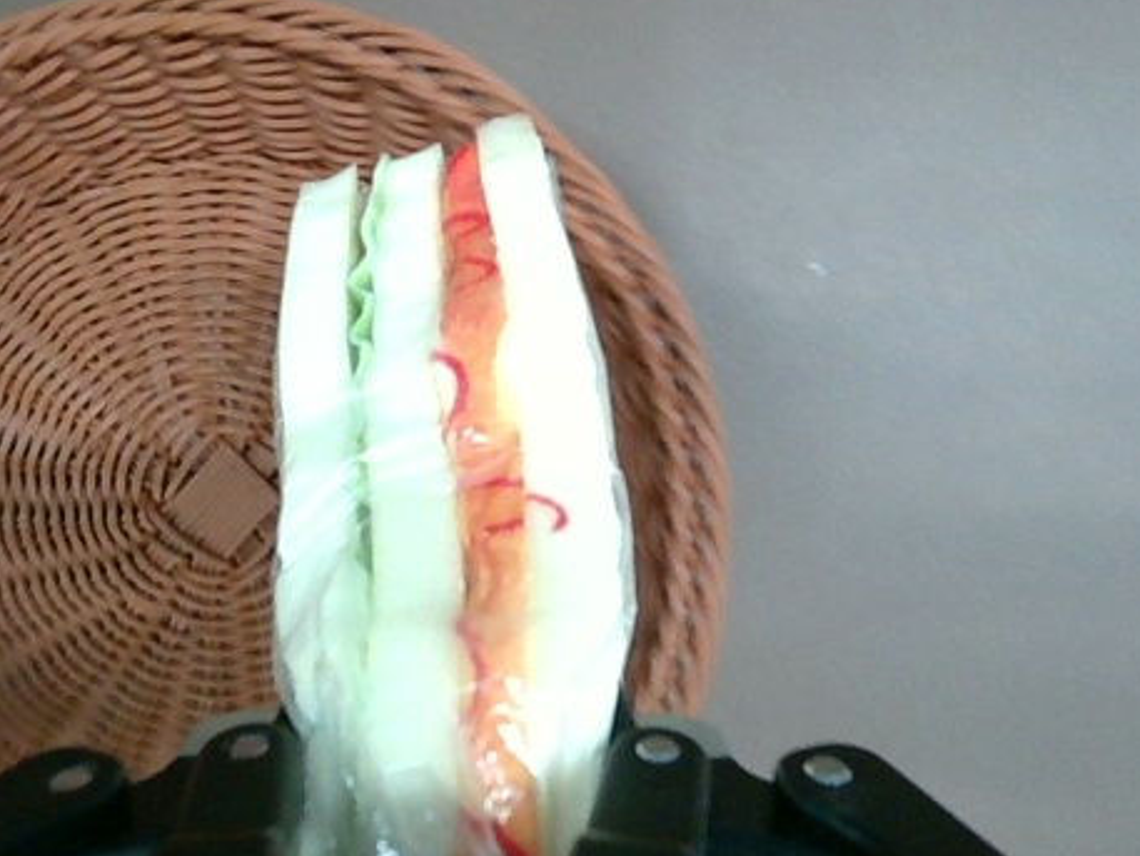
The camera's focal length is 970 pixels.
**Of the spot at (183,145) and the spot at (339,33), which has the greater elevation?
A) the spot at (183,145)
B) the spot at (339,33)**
B) the spot at (339,33)

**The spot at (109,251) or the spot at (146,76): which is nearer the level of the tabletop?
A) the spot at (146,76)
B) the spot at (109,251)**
B) the spot at (109,251)

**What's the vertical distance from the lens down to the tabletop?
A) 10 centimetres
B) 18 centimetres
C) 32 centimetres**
C) 32 centimetres

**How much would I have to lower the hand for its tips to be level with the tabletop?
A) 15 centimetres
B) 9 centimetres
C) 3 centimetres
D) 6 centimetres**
A) 15 centimetres

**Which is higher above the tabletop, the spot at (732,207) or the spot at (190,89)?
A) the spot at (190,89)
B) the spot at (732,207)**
A) the spot at (190,89)

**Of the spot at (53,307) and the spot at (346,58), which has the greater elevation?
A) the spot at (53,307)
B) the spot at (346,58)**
B) the spot at (346,58)

